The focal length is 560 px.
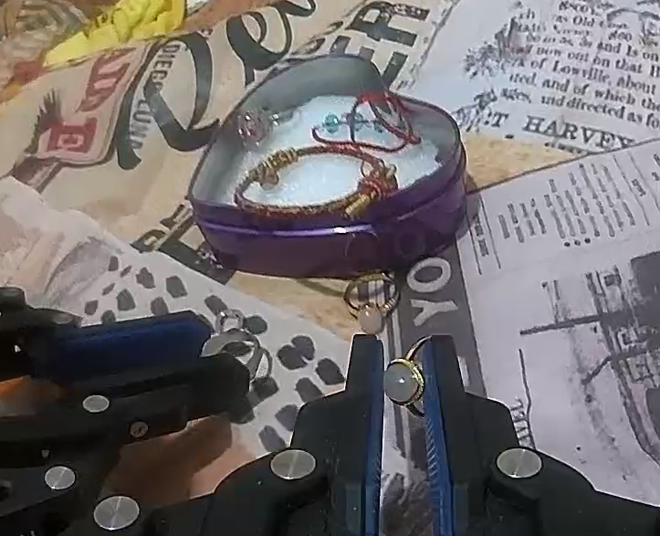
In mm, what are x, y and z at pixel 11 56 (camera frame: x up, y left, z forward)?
(349, 567, 822)

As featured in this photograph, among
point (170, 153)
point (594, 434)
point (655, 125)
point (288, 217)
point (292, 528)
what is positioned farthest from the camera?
point (170, 153)

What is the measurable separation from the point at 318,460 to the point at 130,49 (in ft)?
1.189

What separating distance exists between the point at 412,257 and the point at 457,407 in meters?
0.111

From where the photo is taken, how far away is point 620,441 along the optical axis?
13.4 centimetres

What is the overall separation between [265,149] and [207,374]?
10.4cm

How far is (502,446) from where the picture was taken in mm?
85

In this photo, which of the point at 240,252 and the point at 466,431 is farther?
the point at 240,252

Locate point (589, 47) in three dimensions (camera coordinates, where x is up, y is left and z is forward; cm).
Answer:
(10.5, -12.4, 23.7)

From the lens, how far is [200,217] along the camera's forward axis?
0.660 ft

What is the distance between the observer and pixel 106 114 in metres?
0.335

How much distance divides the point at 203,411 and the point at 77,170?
221 mm

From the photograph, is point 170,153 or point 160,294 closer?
point 160,294

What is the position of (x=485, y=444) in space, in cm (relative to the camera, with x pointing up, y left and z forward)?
(-2.9, -2.4, 8.5)

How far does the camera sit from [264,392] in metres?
0.175

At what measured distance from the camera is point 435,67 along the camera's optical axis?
0.268 meters

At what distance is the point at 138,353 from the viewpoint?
0.164m

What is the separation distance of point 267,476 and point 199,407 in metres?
0.079

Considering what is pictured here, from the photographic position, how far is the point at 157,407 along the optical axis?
141 mm

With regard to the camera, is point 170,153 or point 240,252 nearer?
point 240,252

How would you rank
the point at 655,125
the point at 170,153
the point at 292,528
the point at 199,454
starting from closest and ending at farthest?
the point at 292,528, the point at 199,454, the point at 655,125, the point at 170,153

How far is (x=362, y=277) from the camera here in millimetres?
204

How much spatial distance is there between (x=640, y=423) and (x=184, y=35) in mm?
346
